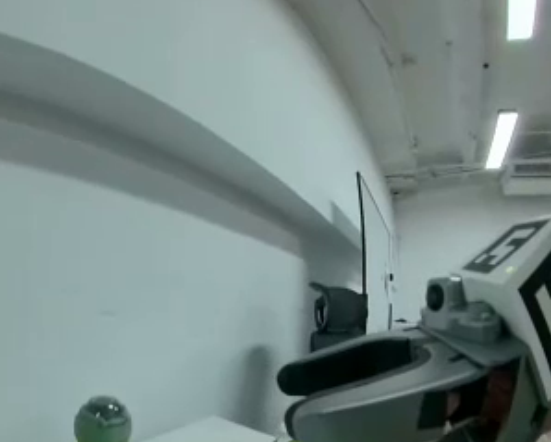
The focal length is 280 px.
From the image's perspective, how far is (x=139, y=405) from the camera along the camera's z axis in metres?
0.497

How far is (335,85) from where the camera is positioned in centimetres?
251.6

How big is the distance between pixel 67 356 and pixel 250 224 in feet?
2.640

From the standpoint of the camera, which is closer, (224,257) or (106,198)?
(106,198)

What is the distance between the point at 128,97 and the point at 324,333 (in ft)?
2.673

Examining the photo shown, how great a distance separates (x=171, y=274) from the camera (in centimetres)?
68.6

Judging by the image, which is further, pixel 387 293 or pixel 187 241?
pixel 387 293

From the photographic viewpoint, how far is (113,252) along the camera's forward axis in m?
0.546

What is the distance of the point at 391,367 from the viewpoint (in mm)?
182

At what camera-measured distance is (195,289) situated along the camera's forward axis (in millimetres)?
755

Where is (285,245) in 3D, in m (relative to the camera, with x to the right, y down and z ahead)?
(0.048, 0.108, 1.347)

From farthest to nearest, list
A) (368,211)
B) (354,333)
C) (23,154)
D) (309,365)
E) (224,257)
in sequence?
(368,211), (354,333), (224,257), (23,154), (309,365)

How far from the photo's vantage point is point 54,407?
12.68 inches

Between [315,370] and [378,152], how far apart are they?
4.448 meters

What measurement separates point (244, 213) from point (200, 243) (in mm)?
291

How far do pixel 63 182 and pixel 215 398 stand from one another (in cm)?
75.1

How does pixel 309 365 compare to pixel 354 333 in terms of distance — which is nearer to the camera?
pixel 309 365

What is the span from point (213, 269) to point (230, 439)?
496 mm

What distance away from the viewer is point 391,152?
425.2 centimetres

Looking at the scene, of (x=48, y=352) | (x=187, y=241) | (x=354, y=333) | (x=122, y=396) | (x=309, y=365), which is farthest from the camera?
(x=354, y=333)

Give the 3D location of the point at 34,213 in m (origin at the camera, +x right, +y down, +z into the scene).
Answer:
(-0.434, -0.047, 0.404)

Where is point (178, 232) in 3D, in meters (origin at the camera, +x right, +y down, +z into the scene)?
(-0.257, 0.022, 0.744)

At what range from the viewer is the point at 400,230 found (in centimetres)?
540.8
